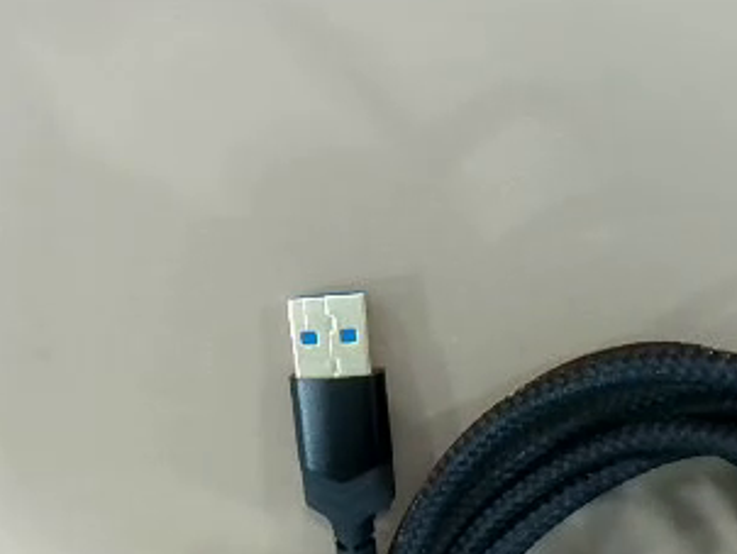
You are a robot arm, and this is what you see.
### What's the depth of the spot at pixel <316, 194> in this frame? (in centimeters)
13.2

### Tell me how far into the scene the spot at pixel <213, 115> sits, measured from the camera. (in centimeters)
12.9

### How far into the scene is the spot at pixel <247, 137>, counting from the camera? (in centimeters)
13.0

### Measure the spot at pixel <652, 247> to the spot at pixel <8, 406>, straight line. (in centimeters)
10.7

